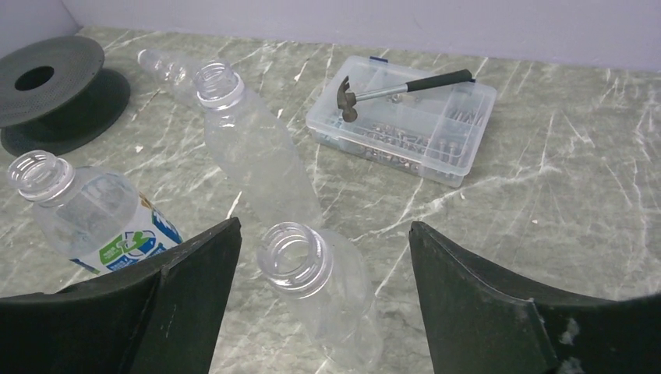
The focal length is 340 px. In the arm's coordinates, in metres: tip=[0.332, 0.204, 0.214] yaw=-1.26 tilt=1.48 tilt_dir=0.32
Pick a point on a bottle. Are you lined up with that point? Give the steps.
Bottle: at (104, 226)
Going straight down, the gripper lands at: (359, 330)
Gap right in the picture ≈ -0.163 m
Gap up in the picture ≈ 0.040 m
Picture right, in the arm's axes = (cos(yaw), sin(yaw)) = (cos(-1.26), sin(-1.26)) = (0.306, -0.952)
Picture up, in the arm's axes = (-sin(yaw), cos(yaw)) = (0.952, 0.306)
Move = gap right × picture right + gap up × picture up = -0.163 × (0.306, -0.952) + 0.040 × (0.952, 0.306) = (-0.012, 0.167) m
Goal = tip + move = (0.332, 0.204) + (-0.012, 0.167) = (0.320, 0.371) m
Length of the move = √((-0.012)² + 0.167²) = 0.167 m
Lined up (within 0.02 m)? 0.167 ≥ 0.02, so no
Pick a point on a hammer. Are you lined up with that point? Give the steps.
Hammer: at (348, 97)
Going straight down, the gripper lands at: (359, 330)
Gap right in the picture ≈ 0.001 m
Gap up in the picture ≈ 0.251 m
Picture right, in the arm's axes = (cos(yaw), sin(yaw)) = (cos(-1.26), sin(-1.26)) = (0.306, -0.952)
Picture up, in the arm's axes = (-sin(yaw), cos(yaw)) = (0.952, 0.306)
Move = gap right × picture right + gap up × picture up = 0.001 × (0.306, -0.952) + 0.251 × (0.952, 0.306) = (0.239, 0.076) m
Goal = tip + move = (0.332, 0.204) + (0.239, 0.076) = (0.571, 0.280) m
Length of the move = √(0.239² + 0.076²) = 0.251 m
Lined up (within 0.02 m)? 0.251 ≥ 0.02, so no
